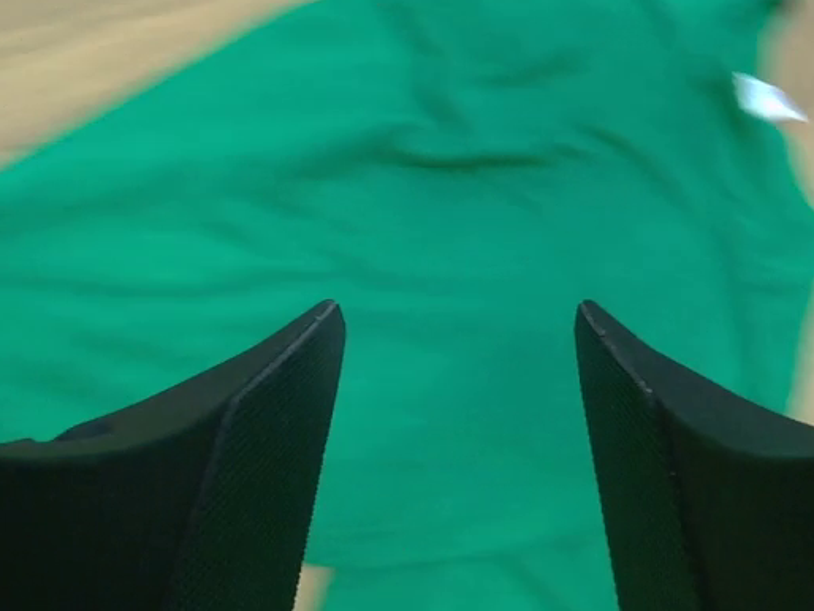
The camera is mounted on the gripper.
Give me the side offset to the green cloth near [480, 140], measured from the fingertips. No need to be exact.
6mm right.
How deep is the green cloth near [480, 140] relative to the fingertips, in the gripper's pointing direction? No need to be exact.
Approx. 158mm.
